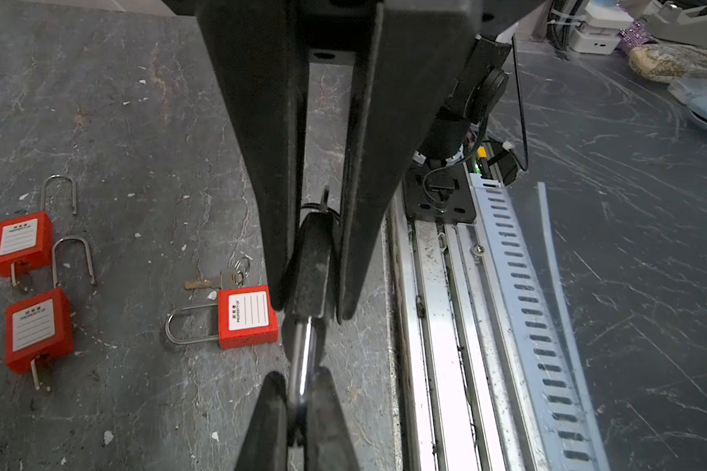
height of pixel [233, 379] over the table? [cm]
0.0 cm
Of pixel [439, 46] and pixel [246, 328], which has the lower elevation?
pixel [246, 328]
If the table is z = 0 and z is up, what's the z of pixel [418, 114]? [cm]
25.4 cm
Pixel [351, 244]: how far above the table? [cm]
22.3 cm
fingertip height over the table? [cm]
19.8 cm
